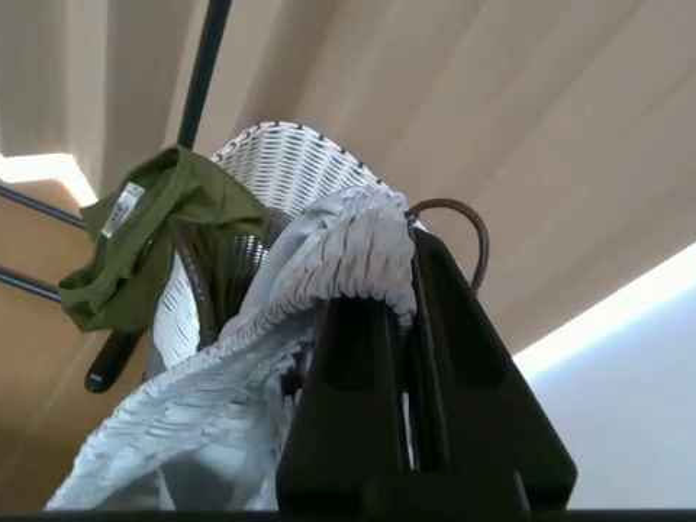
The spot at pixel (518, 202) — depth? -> 857 millimeters.
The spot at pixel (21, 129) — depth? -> 870 millimeters.
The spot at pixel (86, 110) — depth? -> 866 millimeters.
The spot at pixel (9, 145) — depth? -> 879 millimeters.
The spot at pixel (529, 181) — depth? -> 824 millimeters.
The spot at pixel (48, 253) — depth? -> 811 millimeters.
